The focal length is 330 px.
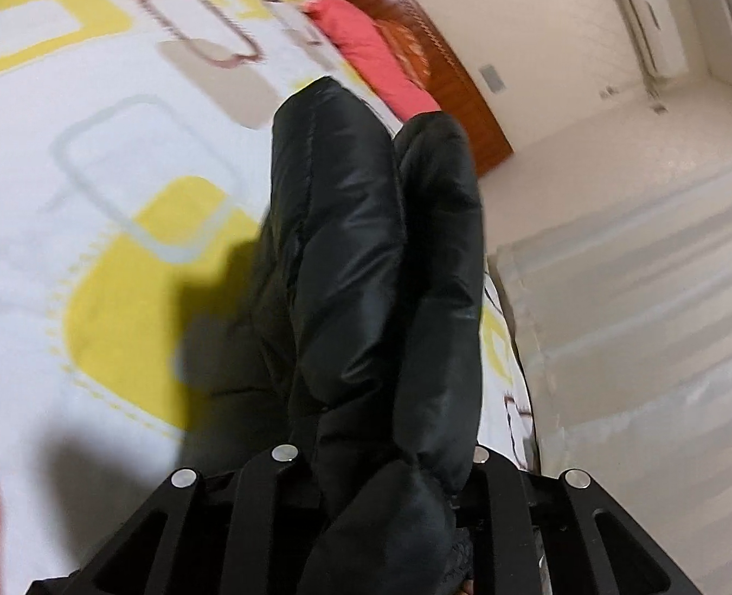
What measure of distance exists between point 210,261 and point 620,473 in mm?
951

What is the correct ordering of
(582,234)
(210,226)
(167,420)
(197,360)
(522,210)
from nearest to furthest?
(167,420) < (197,360) < (210,226) < (582,234) < (522,210)

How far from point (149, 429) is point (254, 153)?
0.310 meters

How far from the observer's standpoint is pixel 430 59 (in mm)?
1378

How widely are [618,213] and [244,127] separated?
130.6 cm

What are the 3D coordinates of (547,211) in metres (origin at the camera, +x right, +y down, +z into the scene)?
(0.815, -0.397, 1.327)

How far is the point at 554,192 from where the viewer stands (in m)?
1.359

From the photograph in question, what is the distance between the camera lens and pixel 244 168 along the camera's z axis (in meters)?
0.326

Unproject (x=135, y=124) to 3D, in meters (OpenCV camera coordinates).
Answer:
(-0.204, -0.153, 0.214)

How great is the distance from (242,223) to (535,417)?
92.0 centimetres

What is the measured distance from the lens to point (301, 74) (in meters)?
0.581

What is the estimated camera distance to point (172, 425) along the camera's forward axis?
0.559 ft

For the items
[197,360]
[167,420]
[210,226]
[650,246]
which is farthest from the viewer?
[650,246]

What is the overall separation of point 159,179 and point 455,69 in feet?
5.684

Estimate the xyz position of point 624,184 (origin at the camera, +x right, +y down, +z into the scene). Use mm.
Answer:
(1126, -514, 1091)

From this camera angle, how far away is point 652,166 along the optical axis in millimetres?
1024

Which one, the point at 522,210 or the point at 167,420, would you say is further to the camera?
the point at 522,210

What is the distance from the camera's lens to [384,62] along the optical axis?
106.3cm

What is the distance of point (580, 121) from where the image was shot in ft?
5.000

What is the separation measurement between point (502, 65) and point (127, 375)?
78.82 inches

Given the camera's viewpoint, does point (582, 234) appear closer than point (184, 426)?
No

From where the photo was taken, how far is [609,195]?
112.3 centimetres

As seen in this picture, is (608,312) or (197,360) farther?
(608,312)
